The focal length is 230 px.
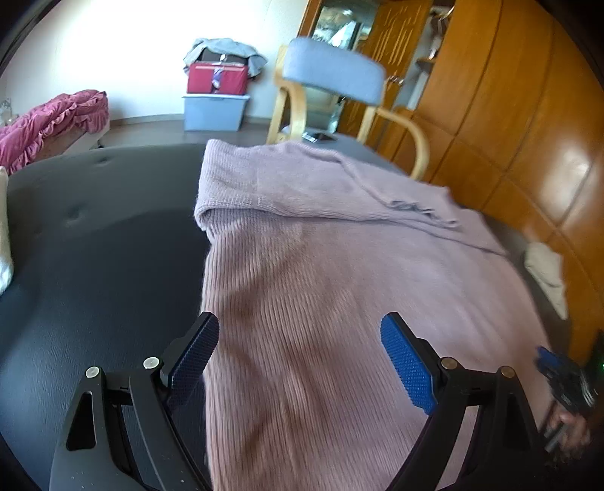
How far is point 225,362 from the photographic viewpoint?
12.4 centimetres

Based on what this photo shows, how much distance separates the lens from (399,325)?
96mm

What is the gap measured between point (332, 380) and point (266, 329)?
56 millimetres

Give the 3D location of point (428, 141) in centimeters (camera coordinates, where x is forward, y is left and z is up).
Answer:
(118.4, -83.6, 70.5)

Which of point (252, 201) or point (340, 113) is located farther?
point (340, 113)

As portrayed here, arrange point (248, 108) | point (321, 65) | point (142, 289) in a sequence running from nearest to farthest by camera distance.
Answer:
point (142, 289) → point (321, 65) → point (248, 108)

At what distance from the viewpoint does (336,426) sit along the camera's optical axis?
0.360 feet

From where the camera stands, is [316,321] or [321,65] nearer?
[316,321]

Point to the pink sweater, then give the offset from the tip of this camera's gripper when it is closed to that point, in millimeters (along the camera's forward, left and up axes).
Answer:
[340, 283], offset (59, -36, 8)

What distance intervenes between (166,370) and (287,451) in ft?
0.286

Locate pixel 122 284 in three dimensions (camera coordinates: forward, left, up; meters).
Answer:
(0.144, 0.137, -0.025)

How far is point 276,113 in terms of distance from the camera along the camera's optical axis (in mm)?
835

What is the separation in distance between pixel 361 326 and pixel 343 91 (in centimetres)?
98.7

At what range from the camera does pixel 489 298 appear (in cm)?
22.8

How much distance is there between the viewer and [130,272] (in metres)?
0.153

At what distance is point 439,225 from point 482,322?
155 mm

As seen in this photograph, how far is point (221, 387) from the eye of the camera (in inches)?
4.42

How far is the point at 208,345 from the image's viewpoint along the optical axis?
0.094m
